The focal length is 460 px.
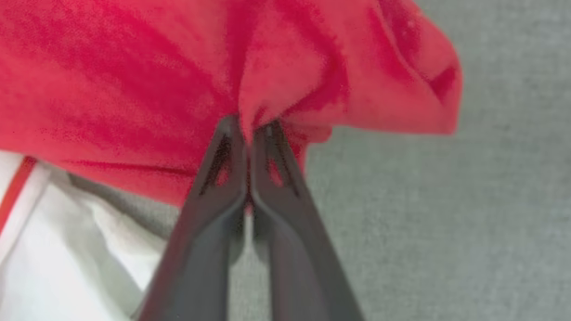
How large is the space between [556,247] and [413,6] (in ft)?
0.321

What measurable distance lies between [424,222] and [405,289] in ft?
0.087

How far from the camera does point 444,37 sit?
12.1 centimetres

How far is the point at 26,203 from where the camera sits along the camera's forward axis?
0.130 m

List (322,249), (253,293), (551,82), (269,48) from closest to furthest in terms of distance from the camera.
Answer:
(322,249)
(269,48)
(551,82)
(253,293)

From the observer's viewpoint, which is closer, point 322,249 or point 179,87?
point 322,249

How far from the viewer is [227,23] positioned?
115 mm

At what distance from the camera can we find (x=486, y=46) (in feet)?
0.428

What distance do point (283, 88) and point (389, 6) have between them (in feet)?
0.116

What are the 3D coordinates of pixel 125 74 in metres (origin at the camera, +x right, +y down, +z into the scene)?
(-0.044, -0.023, 0.120)

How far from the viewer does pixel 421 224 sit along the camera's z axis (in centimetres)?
15.3

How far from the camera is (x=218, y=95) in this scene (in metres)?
0.123

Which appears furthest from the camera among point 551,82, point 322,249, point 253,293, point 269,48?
point 253,293

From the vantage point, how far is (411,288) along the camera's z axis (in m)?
0.164

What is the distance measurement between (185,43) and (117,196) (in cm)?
5.5

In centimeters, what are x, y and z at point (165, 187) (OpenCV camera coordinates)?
(-3.5, 0.8, 13.2)

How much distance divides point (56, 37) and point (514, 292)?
0.555 ft

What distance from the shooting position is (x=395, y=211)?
0.493 ft

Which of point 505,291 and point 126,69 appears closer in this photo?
point 126,69

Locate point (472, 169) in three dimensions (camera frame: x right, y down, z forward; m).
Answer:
(0.057, 0.002, 0.147)

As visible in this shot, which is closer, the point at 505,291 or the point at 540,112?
the point at 540,112

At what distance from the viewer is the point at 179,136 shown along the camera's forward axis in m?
0.127

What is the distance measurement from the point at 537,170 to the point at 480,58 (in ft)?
0.138
